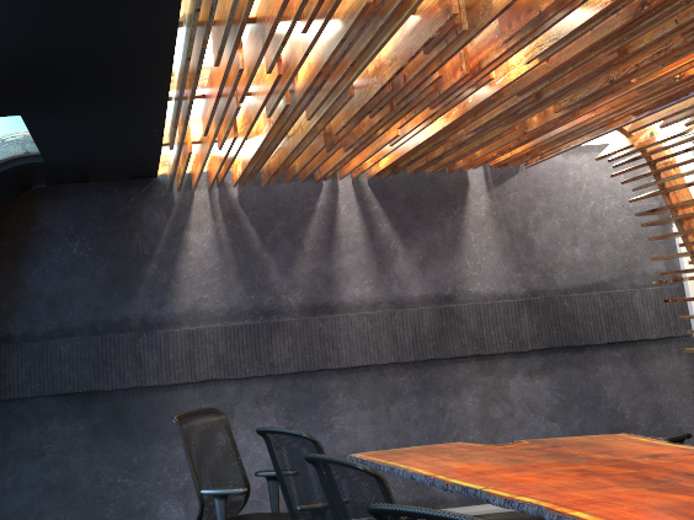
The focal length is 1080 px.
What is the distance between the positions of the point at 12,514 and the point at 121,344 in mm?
1575

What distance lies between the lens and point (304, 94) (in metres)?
5.86

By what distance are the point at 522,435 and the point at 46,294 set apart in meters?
4.33

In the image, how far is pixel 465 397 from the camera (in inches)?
396

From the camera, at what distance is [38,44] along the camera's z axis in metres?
4.75

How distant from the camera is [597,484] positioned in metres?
5.77

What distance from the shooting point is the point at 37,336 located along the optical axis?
30.8ft

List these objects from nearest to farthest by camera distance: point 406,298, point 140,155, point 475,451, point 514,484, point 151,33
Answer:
point 151,33 < point 514,484 < point 475,451 < point 140,155 < point 406,298

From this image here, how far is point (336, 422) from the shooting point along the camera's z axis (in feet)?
32.2

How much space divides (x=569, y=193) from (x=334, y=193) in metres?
2.22

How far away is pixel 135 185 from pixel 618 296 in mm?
4494

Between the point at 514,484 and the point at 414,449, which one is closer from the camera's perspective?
the point at 514,484

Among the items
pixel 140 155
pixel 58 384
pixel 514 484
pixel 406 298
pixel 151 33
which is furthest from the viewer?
pixel 406 298

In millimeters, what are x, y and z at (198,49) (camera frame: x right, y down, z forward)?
(-675, -948, 4850)

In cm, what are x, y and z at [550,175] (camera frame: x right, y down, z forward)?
(190, -80, 1036)

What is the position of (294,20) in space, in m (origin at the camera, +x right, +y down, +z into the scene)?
(-0.21, -0.97, 4.35)

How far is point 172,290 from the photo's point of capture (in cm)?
963

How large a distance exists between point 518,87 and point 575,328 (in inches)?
170

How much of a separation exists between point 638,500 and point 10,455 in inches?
227

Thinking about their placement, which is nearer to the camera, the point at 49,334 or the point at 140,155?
the point at 140,155

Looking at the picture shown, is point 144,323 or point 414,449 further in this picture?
point 144,323

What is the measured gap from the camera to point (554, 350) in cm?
1024

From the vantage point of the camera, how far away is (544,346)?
10194 mm
